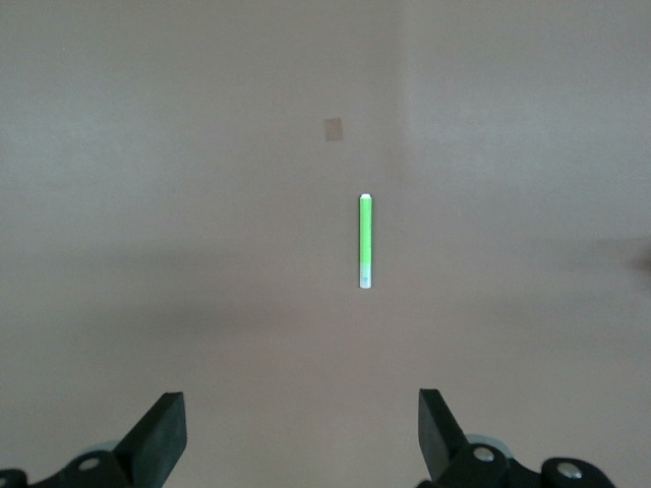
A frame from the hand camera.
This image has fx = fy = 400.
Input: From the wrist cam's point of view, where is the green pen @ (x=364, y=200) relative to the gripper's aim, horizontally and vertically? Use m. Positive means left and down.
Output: [-0.059, -0.094]
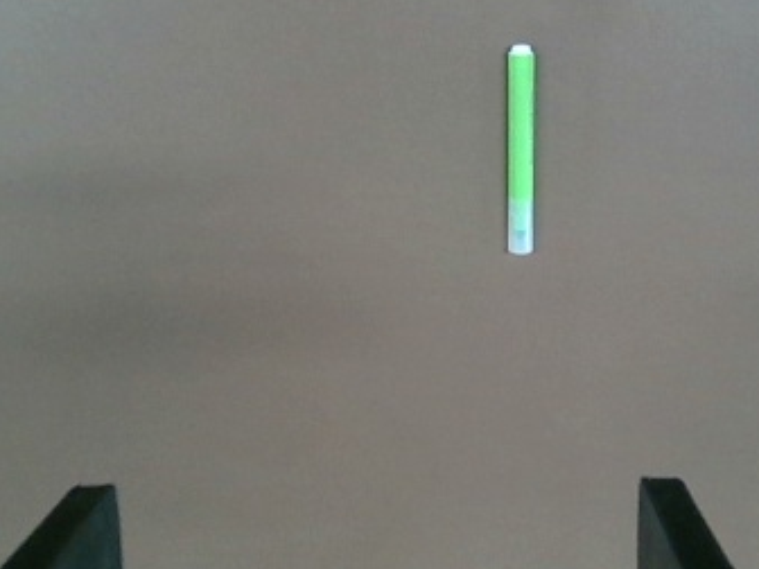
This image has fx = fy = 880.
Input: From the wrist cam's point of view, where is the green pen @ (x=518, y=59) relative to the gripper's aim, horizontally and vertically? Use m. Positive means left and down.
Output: [-0.059, -0.094]
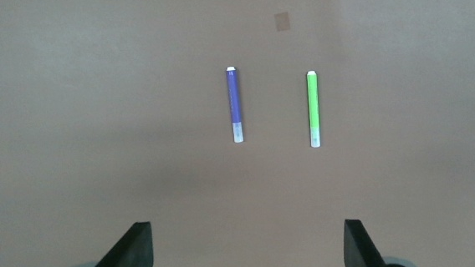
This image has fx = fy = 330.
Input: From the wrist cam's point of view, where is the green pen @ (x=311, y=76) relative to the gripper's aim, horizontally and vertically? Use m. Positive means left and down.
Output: [-0.080, -0.076]
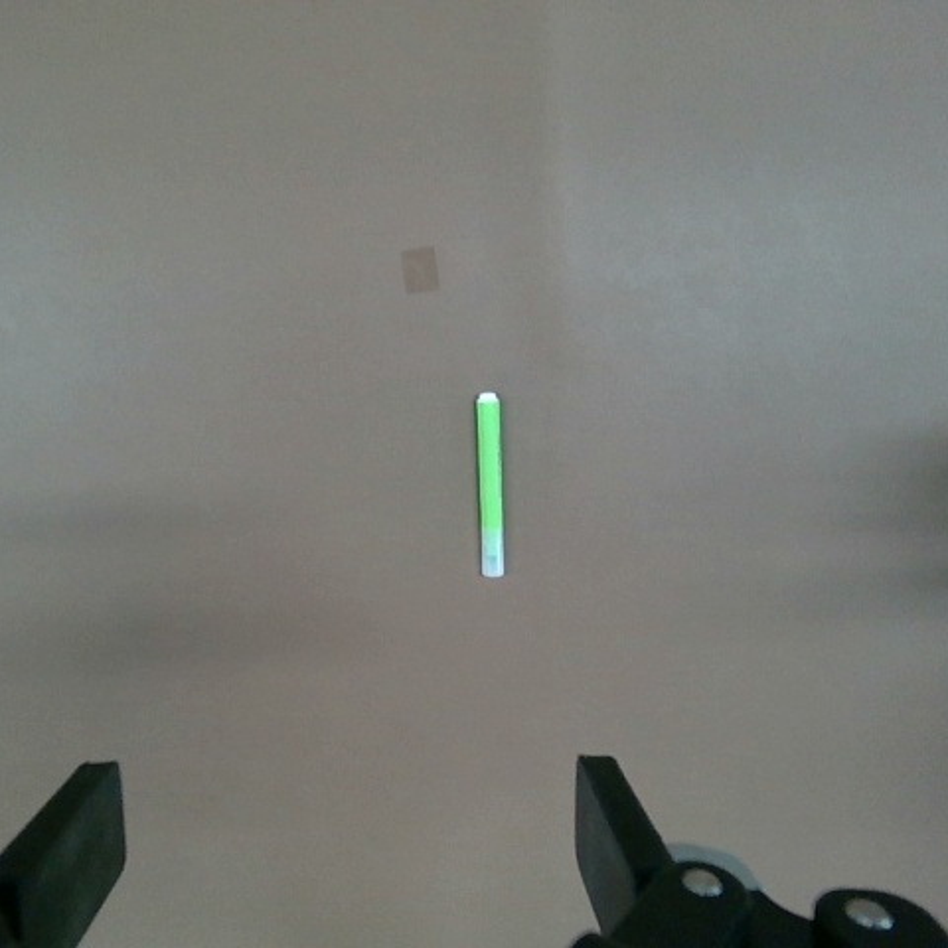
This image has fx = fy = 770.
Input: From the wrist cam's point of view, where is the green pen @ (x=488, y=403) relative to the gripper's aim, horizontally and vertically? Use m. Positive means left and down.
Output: [-0.071, -0.084]
